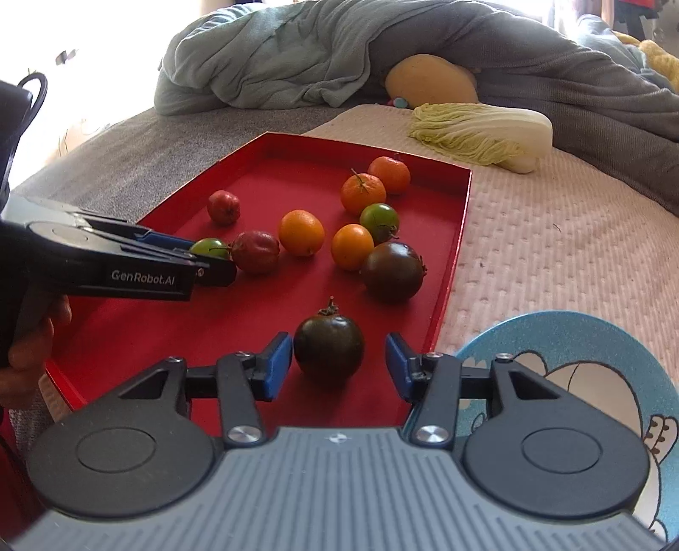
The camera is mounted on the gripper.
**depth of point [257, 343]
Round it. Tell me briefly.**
Point [257, 343] sits 19 cm from the camera.

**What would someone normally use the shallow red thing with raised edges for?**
Holding or carrying things

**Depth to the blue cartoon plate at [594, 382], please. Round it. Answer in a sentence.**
The photo places the blue cartoon plate at [594, 382] at a depth of 14 cm.

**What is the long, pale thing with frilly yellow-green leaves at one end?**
A napa cabbage

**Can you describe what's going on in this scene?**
Two grippers, one of them hand-held at the left, are reaching over a red tray of small, colorful round fruits and tomatoes. The tray sits on a soft, light-colored surface with a leafy vegetable and a blue cartoon-decorated round item nearby. Rumpled gray bedding fills the background, with bright light coming in behind it.

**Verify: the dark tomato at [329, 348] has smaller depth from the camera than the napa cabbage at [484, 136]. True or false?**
true

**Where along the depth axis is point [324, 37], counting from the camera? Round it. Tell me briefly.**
Along the camera's viewing axis, point [324, 37] is 52 cm out.

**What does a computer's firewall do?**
Blocks unwanted network traffic

